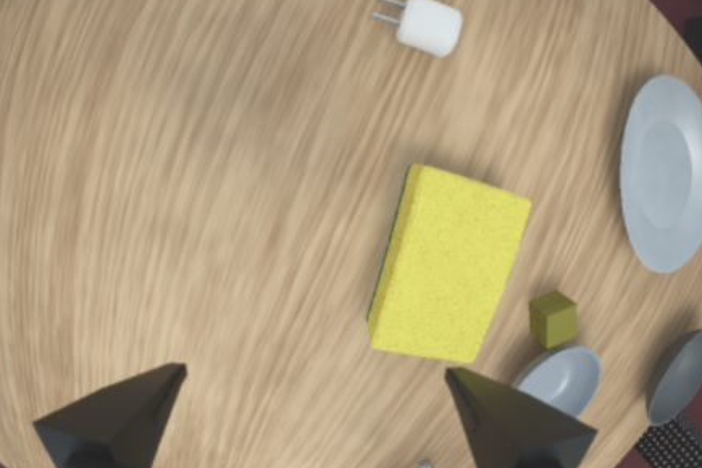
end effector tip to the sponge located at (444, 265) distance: 4.4 inches
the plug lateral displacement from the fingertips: Right 2.3 inches
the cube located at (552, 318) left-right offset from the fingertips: Right 6.4 inches
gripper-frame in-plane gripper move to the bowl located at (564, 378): Right 8.6 inches, down 4.2 inches
